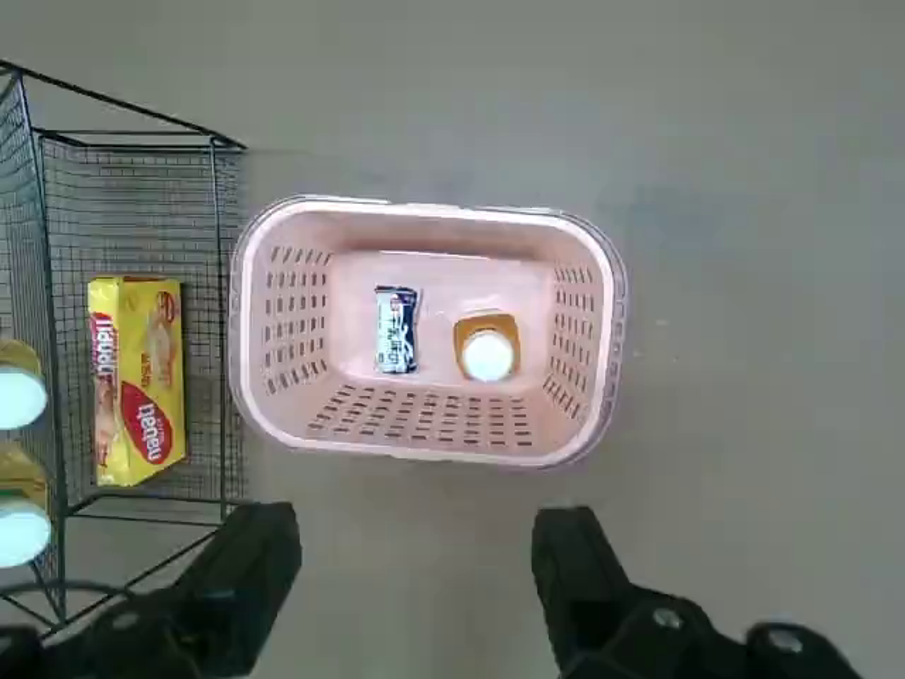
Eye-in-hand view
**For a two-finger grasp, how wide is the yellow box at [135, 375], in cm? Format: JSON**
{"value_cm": 9.1}

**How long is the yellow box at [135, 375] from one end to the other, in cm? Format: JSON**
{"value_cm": 20.3}

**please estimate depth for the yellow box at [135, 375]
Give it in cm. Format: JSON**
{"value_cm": 53.0}

